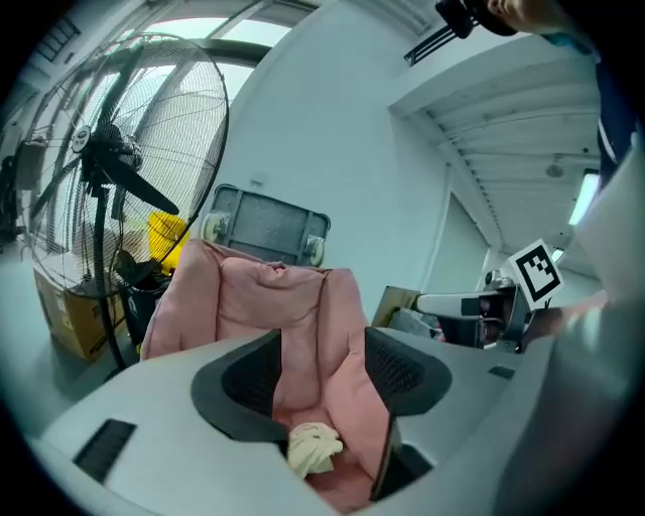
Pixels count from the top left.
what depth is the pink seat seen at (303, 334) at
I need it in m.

0.519 m

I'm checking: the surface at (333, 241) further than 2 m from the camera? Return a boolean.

false

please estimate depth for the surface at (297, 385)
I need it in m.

0.425 m

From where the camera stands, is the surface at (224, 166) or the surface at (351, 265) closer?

the surface at (224, 166)

